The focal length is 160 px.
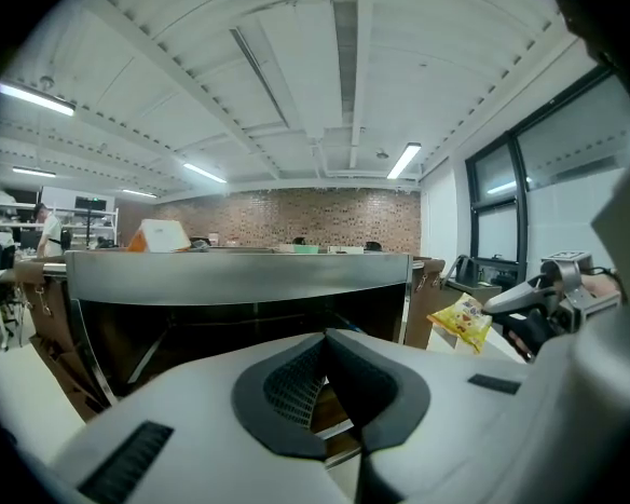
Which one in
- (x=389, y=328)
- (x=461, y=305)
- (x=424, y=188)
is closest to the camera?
(x=461, y=305)

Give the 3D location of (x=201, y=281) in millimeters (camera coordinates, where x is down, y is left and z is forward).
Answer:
(41, 165, 208)

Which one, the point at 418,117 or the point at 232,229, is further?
the point at 232,229

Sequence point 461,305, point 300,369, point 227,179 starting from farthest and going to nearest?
1. point 227,179
2. point 461,305
3. point 300,369

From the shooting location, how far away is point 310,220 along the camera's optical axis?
3.83 m

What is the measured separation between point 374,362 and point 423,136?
10.860 feet

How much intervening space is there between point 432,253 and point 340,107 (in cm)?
310.3

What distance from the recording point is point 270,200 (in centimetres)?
392.5

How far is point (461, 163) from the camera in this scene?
2036mm

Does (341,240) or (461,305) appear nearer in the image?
(461,305)

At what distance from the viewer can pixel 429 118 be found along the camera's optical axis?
5.289 feet

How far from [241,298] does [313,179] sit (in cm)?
397.6

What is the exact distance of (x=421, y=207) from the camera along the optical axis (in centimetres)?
345.3

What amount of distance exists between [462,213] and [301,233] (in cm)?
328.4

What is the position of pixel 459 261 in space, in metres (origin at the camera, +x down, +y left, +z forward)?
(0.117, -1.812, 1.633)

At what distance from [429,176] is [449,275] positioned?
2.51 metres

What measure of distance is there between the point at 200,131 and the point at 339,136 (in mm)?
2339

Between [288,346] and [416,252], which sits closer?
[288,346]

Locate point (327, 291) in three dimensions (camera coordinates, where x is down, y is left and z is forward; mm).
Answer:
(75, -23, 298)

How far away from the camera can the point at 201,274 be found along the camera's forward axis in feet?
0.68

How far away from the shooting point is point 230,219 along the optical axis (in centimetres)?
404.6

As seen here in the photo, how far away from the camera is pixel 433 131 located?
6.119 feet

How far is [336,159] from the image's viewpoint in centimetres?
304.3
